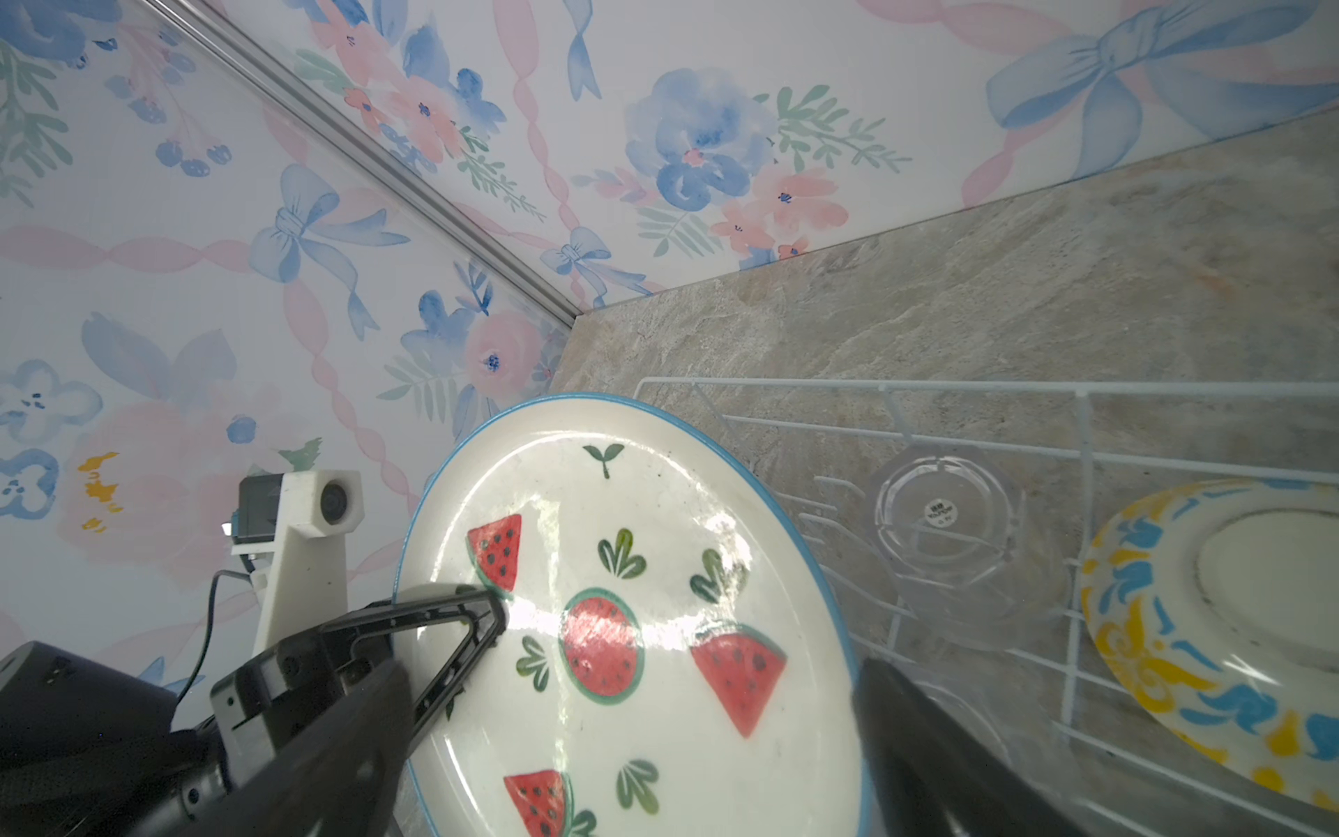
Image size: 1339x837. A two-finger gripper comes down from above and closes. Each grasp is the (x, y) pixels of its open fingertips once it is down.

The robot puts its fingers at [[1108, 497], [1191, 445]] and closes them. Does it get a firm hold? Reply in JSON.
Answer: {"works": false, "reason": "slips"}

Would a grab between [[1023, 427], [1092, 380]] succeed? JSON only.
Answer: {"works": true}

